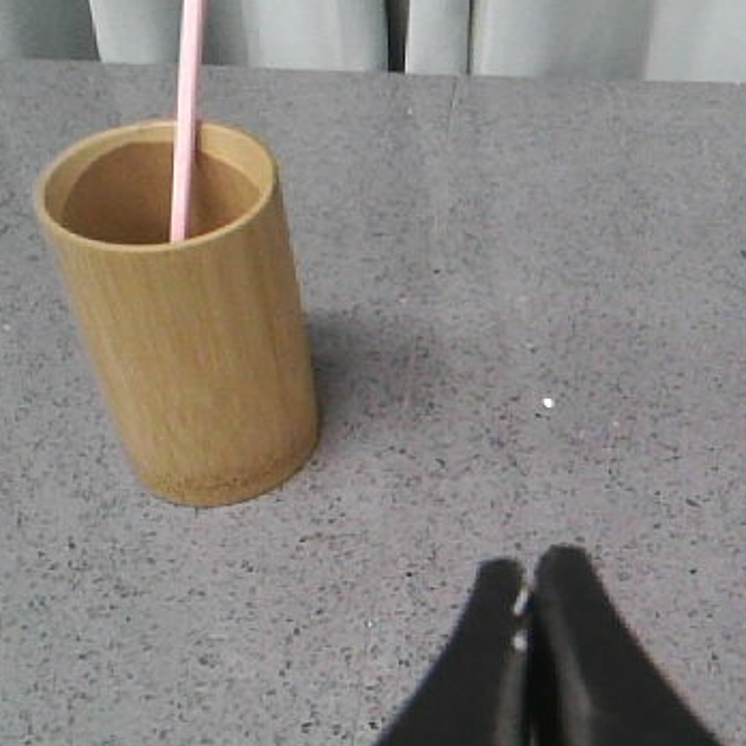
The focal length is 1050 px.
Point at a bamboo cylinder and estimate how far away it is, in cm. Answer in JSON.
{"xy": [194, 326], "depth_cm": 35.2}
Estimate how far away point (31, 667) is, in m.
0.36
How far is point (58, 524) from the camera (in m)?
0.41
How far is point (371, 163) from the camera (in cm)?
60.6
